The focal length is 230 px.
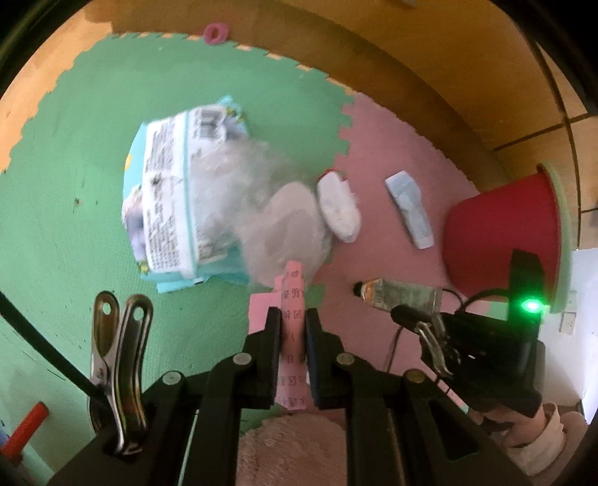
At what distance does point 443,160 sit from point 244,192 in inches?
18.50

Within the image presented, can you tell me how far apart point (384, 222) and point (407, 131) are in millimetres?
229

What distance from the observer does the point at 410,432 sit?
49mm

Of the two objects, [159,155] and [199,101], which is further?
[199,101]

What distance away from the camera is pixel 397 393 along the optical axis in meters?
0.065

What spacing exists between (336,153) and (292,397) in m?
0.305

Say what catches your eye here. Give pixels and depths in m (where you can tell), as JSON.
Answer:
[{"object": "blue paper pack", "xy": [168, 202], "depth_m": 0.174}, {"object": "pink mat", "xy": [381, 157], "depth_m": 0.332}, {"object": "red bucket", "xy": [501, 235]}, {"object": "shiny tube", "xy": [395, 295], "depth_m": 0.205}, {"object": "green mat", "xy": [75, 149]}, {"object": "pink paper slip", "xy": [293, 299], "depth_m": 0.119}]

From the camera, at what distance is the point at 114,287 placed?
200 millimetres

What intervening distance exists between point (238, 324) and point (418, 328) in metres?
0.180

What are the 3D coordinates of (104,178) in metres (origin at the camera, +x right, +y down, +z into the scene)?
(-0.225, -0.094, 0.200)

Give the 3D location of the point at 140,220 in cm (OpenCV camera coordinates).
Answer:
(-12.7, -3.0, 16.4)

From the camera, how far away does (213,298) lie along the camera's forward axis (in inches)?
9.28

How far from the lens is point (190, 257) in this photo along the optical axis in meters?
0.181

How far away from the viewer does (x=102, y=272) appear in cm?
19.6

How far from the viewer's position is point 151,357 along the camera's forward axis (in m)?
0.206

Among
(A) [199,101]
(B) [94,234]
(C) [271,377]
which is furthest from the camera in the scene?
(A) [199,101]

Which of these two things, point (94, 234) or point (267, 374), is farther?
point (94, 234)

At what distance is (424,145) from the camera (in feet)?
1.266
